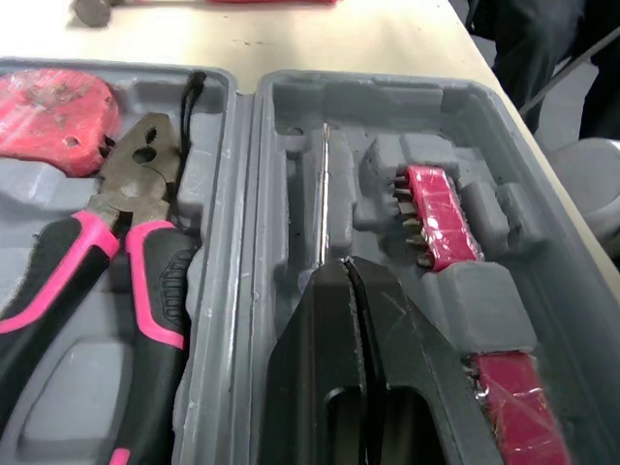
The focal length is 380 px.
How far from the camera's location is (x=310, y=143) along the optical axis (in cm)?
16.2

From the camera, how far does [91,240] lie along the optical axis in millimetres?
117

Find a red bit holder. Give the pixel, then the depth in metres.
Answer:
[432,217], 0.138 metres

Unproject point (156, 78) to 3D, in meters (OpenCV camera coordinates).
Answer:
(-0.072, -0.072, 0.178)

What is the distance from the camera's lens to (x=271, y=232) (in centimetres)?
13.0

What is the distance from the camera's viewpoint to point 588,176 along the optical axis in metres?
0.276

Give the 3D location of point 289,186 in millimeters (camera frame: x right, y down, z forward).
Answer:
(-9, -18, 153)

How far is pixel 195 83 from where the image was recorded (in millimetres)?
152

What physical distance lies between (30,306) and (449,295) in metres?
0.121

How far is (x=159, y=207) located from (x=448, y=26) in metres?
0.246

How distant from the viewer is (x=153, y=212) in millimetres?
132

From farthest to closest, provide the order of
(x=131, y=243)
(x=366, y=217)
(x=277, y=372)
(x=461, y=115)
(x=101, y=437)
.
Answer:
1. (x=461, y=115)
2. (x=366, y=217)
3. (x=131, y=243)
4. (x=101, y=437)
5. (x=277, y=372)

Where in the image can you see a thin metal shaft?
(325, 193)

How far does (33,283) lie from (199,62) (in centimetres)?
15.6

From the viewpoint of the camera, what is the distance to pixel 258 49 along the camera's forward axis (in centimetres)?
23.0

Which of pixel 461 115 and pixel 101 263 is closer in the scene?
pixel 101 263

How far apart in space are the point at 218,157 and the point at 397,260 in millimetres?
79

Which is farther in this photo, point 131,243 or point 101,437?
point 131,243

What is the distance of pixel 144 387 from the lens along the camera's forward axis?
9.9 cm
